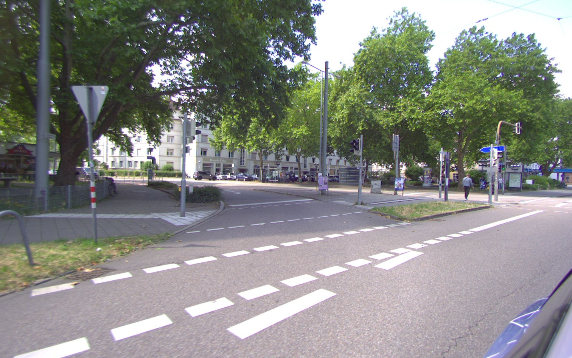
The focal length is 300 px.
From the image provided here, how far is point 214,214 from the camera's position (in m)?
11.2

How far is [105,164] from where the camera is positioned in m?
77.6

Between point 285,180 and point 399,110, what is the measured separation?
25446 millimetres

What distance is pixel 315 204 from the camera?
597 inches

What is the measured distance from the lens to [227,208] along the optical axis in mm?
13119

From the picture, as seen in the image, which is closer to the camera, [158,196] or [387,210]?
[387,210]

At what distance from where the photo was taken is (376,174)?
50.8 meters

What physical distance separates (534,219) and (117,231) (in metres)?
13.8

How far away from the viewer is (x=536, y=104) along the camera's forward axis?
31242 millimetres

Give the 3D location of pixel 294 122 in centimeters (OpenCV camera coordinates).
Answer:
(193, -820, 4781)

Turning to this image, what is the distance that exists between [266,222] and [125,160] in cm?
7734

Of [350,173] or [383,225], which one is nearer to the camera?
[383,225]

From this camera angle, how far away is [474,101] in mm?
28264

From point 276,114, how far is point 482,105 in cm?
2105

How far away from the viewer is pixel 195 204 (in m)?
14.1

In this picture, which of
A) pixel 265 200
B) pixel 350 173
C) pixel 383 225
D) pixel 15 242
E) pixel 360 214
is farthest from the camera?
pixel 350 173

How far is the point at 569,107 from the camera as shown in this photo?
5525 cm

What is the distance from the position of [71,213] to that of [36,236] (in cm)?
412

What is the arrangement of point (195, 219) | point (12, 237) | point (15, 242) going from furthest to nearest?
1. point (195, 219)
2. point (12, 237)
3. point (15, 242)

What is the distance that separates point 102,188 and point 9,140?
76.7ft

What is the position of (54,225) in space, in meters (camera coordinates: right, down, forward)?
(-5.90, 1.25, 7.66)

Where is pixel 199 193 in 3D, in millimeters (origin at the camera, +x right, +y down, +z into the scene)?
(-4387, 925, 15600)

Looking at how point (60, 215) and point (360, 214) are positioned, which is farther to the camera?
point (360, 214)
